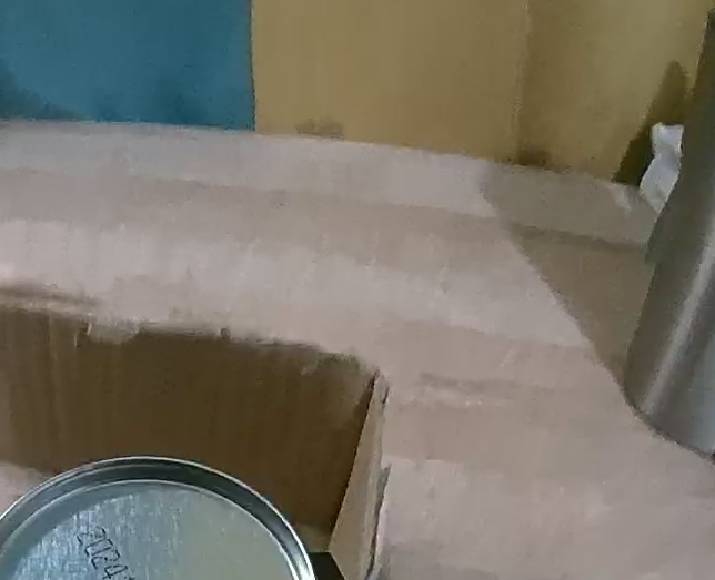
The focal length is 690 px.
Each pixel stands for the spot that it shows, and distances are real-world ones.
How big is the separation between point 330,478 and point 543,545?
8.3 centimetres

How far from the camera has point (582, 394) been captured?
27.1 centimetres

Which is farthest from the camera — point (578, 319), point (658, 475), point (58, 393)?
point (578, 319)

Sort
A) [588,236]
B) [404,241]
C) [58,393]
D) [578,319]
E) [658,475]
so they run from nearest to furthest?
[58,393] < [658,475] < [578,319] < [404,241] < [588,236]

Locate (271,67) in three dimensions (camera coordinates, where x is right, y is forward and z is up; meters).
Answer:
(-0.044, 0.390, 0.132)

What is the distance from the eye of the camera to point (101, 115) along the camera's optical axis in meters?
0.414

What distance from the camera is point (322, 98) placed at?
403 mm

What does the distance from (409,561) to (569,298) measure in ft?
0.548

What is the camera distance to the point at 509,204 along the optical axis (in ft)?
1.262

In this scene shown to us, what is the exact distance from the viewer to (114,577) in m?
0.092

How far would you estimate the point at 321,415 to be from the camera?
17.3 cm

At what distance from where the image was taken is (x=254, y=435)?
17.9cm

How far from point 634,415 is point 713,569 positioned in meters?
0.073

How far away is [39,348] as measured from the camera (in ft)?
0.557

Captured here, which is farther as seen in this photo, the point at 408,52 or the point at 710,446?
the point at 408,52

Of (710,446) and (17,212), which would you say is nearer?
(710,446)

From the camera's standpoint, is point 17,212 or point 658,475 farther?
point 17,212

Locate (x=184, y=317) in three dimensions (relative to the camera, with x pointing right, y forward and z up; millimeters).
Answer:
(-71, 277, -11)

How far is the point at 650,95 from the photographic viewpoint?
0.417m

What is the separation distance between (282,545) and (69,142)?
359mm

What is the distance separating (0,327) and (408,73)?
0.946 feet

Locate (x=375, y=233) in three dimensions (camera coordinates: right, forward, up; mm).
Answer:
(10, 343, 28)

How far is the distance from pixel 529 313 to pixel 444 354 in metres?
0.055
